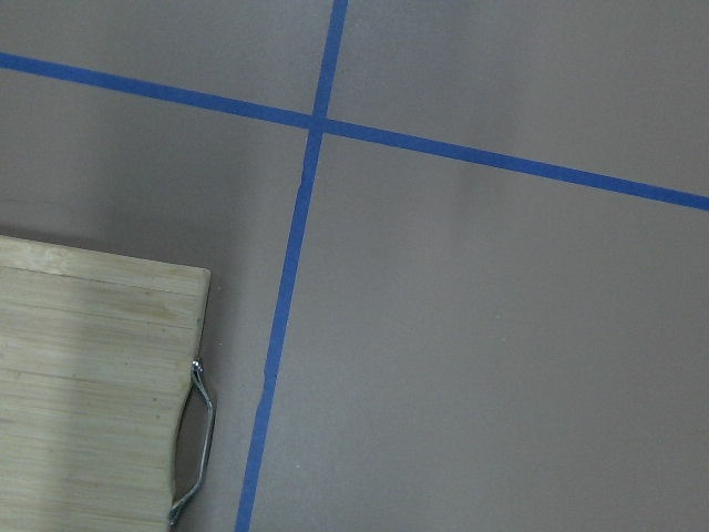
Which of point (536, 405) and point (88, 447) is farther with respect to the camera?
point (536, 405)

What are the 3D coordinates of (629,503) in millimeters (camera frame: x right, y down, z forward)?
(212, 185, 394)

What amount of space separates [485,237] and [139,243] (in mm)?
250

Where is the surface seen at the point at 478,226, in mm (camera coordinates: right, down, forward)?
(90, -28, 380)

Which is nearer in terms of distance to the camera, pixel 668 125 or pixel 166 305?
pixel 166 305

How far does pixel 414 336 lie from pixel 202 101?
227 millimetres

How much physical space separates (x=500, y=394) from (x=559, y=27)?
0.911 ft

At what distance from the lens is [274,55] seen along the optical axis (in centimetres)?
36.5

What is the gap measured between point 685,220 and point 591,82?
0.128m

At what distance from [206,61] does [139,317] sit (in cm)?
18.4

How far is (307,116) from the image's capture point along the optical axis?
368mm

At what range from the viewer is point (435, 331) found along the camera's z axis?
1.243ft

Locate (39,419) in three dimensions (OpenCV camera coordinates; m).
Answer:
(-0.211, 0.104, 0.341)

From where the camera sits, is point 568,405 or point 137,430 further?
point 568,405

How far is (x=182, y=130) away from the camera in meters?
0.361

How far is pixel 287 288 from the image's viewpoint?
37.0 cm

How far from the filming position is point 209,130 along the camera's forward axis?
362 mm

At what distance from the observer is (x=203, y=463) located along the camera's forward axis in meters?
0.365

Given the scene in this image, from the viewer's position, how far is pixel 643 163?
0.389m

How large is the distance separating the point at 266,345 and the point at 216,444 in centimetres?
8.0

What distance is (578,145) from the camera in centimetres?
38.5
